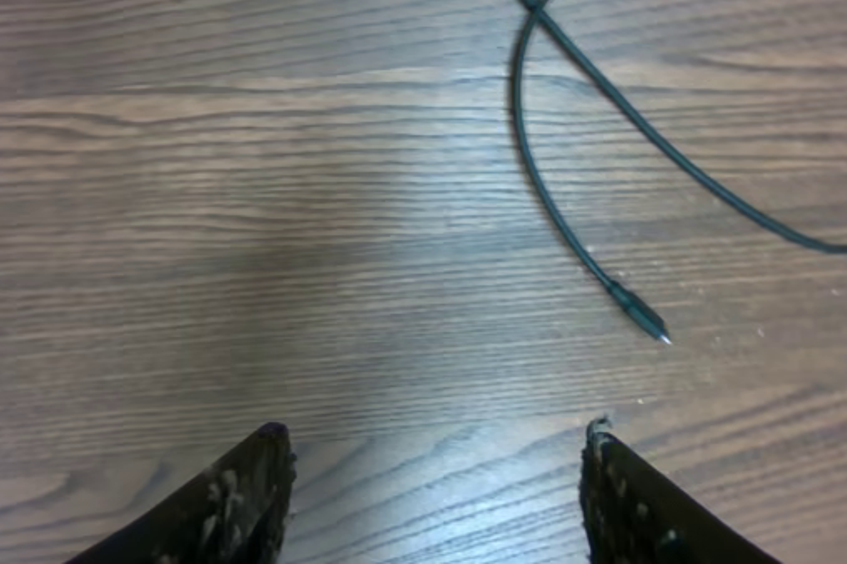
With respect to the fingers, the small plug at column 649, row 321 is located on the right.
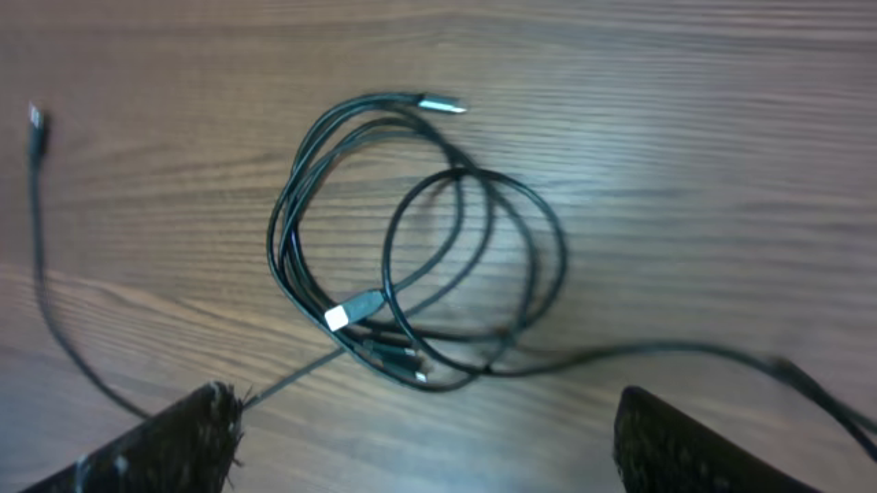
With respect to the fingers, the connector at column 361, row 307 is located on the left.
